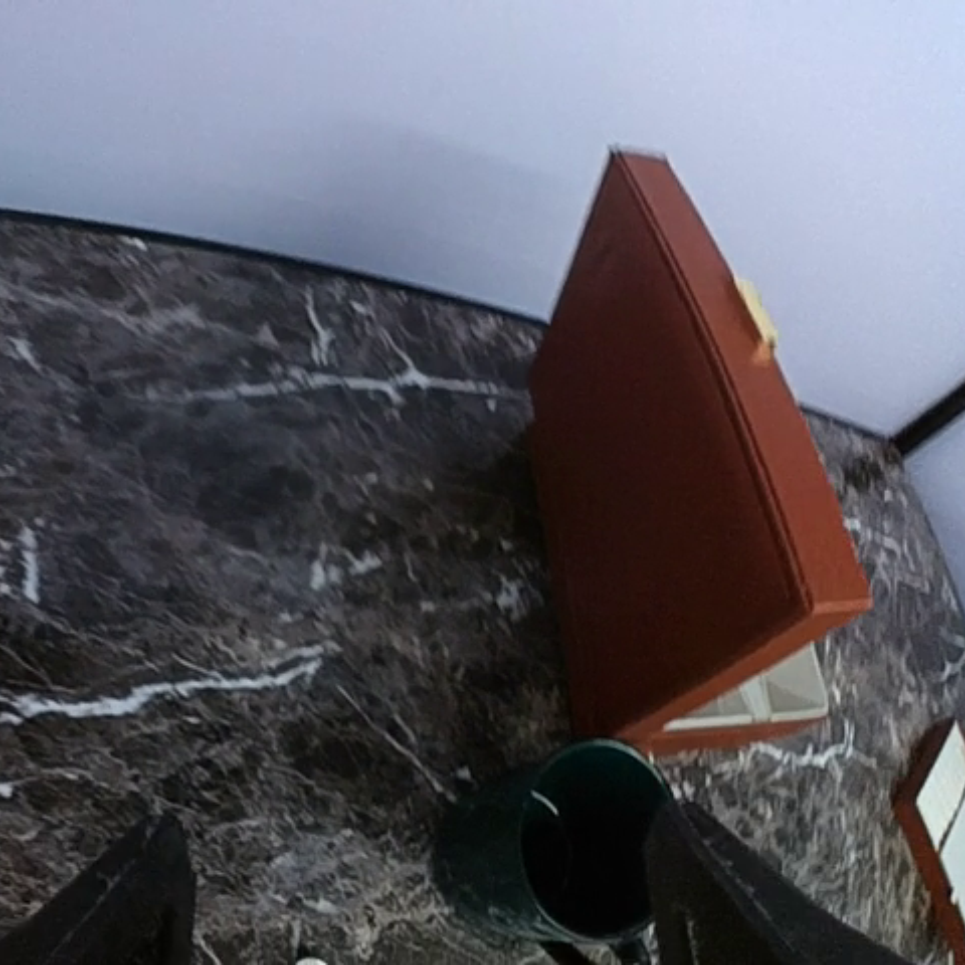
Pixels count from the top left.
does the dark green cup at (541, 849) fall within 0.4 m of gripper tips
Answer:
Yep
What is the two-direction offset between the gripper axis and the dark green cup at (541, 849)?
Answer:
0.066 m to the right, 0.212 m down
